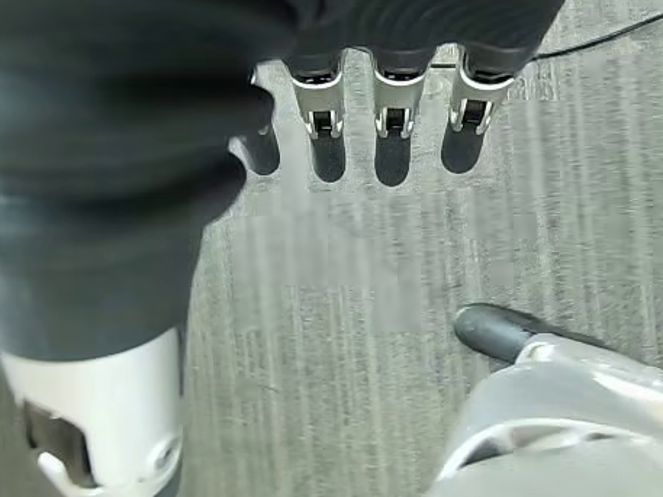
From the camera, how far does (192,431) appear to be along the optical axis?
727 mm

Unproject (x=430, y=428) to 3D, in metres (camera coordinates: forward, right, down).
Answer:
(0.623, 0.136, 0.247)

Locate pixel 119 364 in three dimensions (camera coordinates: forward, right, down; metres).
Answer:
(0.067, -0.030, 0.016)

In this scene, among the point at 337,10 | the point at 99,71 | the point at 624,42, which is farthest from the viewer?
the point at 624,42

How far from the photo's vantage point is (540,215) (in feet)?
1.873

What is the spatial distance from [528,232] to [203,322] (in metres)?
0.491

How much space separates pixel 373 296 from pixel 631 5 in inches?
19.21

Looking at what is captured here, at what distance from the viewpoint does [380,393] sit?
0.640 metres

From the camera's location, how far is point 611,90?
54.2 centimetres

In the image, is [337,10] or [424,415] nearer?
[337,10]

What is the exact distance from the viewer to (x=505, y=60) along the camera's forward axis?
4.29 inches

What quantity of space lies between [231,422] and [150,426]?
68.2cm

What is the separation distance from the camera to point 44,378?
6.5cm

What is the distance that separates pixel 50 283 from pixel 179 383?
34 mm

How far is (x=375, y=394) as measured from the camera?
64.3cm

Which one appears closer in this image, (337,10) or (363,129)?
(337,10)

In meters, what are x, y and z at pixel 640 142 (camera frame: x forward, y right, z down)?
(0.535, 0.376, -0.129)

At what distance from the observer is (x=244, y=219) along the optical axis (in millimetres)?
690

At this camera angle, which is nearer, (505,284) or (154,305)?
(154,305)

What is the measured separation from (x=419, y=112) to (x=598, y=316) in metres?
0.349

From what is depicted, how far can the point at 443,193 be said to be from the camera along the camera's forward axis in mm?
605

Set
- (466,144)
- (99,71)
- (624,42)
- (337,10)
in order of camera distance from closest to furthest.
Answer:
(99,71) < (337,10) < (466,144) < (624,42)

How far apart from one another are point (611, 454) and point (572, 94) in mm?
497
